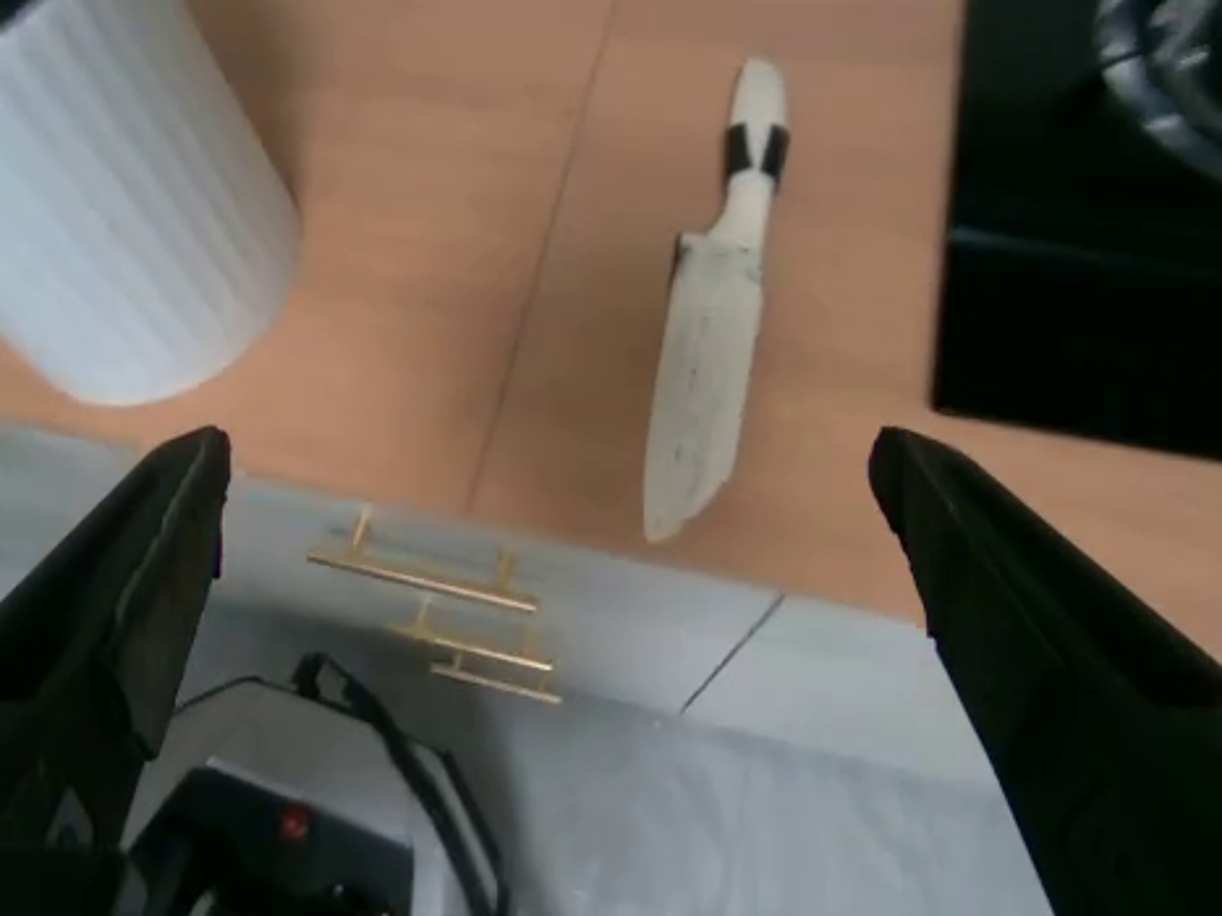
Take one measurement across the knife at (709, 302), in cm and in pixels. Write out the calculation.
Real size ≈ 4.5 cm
Opposite edges: (670, 296), (763, 311)
Apparent size = √((763 - 670)² + (311 - 296)²) = 94 px
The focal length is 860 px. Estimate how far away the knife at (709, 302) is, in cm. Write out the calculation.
Distance from the camera = focal length · real size / apparent size = 860 · 4.5 / 94 = 41.2 cm
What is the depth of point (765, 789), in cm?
104.8
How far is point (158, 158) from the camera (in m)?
0.33
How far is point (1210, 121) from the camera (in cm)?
44.1
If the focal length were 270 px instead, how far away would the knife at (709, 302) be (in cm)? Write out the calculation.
Distance from the camera = focal length · real size / apparent size = 270 · 4.5 / 94 = 12.9 cm
